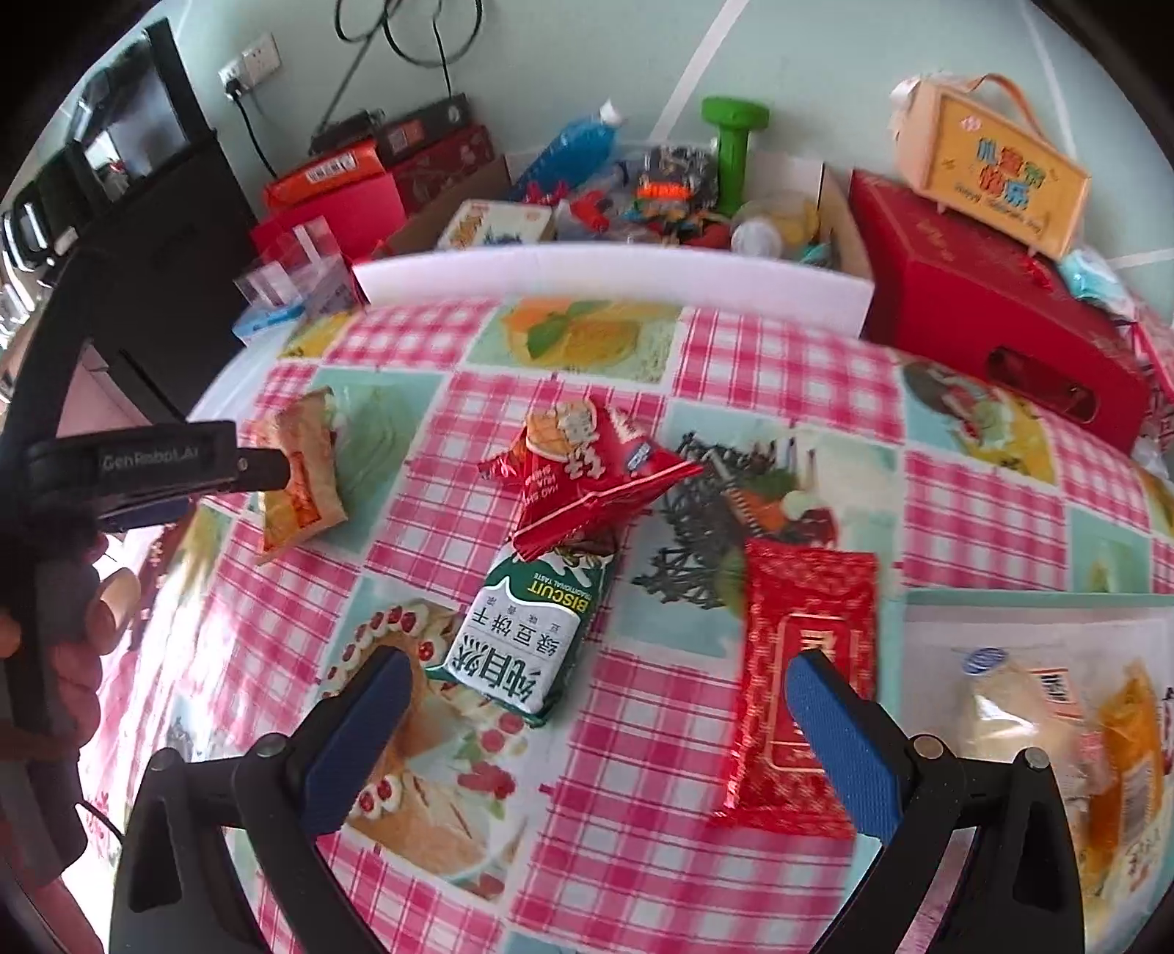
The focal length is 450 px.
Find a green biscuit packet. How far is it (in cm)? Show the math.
Pixel: (524, 638)
Opposite edges: (477, 593), (582, 641)
Size in the image = sqrt((582 - 477)**2 + (641 - 593)**2) = 115 px
Actual size ~ 4.2 cm
Depth = focal length * actual size / size in the image = 450 * 4.2 / 115 = 16.4 cm
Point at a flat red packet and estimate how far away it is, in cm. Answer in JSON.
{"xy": [774, 709], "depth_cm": 14.3}
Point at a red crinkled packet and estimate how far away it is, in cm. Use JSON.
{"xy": [587, 471], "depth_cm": 16.0}
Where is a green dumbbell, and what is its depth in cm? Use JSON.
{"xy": [734, 147], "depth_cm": 34.3}
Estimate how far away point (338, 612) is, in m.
0.193
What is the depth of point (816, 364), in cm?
21.3
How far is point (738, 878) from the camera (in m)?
0.121
